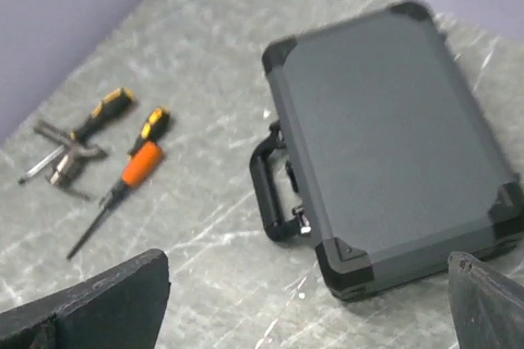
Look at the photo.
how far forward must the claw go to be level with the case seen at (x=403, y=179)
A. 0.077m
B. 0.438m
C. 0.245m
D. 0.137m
C. 0.245m
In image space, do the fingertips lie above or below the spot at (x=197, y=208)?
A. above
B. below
B. below
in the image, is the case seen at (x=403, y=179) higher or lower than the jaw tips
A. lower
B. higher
B. higher
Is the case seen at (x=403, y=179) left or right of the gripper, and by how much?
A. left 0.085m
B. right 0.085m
B. right 0.085m
